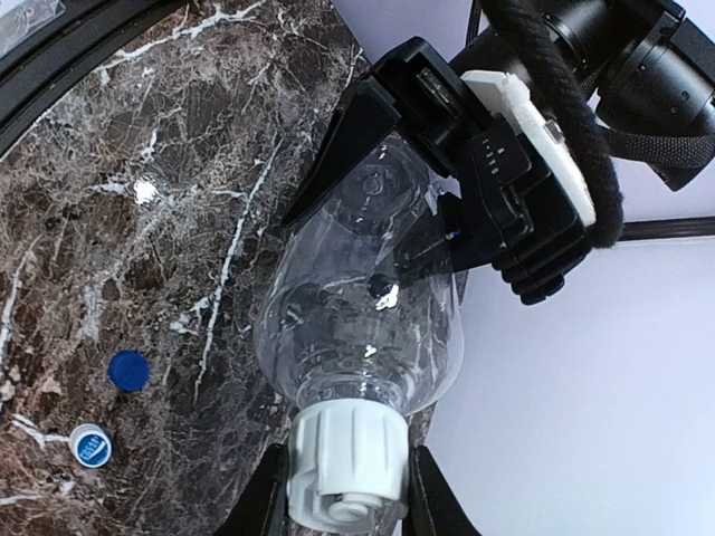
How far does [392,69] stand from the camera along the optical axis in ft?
0.441

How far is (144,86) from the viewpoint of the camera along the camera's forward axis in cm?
26.7

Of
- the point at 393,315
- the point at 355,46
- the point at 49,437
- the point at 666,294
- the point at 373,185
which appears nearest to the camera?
the point at 393,315

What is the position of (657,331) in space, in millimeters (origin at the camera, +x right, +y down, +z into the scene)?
(562, 113, 531)

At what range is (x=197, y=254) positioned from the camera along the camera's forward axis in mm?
311

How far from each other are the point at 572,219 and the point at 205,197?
306 mm

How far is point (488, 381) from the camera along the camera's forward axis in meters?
0.672

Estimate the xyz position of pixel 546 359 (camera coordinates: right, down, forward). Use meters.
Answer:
(0.370, 0.167, 0.632)

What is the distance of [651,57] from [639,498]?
615 millimetres

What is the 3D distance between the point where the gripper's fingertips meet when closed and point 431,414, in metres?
0.625

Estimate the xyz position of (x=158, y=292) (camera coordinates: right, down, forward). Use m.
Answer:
(-0.151, 0.019, 0.281)

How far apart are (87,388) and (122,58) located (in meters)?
0.263

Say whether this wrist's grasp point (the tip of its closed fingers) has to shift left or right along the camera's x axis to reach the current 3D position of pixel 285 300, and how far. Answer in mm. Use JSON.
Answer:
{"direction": "left", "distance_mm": 19}

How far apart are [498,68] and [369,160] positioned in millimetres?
70

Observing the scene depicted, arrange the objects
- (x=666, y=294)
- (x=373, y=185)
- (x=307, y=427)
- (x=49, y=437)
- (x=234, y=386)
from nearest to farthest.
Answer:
1. (x=307, y=427)
2. (x=373, y=185)
3. (x=49, y=437)
4. (x=234, y=386)
5. (x=666, y=294)

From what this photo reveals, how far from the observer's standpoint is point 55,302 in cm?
21.3

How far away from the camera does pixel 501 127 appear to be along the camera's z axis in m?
0.098

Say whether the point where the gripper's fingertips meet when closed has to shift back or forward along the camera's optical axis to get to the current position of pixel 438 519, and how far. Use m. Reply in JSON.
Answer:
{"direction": "back", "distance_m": 0.033}

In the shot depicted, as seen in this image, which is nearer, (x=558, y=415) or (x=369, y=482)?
(x=369, y=482)

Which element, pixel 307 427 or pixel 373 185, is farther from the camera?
pixel 373 185

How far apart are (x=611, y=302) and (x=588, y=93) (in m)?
0.633

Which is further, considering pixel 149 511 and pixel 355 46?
pixel 355 46

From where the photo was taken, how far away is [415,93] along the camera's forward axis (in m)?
0.137

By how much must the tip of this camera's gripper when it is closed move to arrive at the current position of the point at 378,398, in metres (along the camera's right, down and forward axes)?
(0.007, -0.020, -0.003)

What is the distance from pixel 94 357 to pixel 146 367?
0.045 meters

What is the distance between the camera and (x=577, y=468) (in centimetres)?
48.4

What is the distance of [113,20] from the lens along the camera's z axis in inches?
9.24
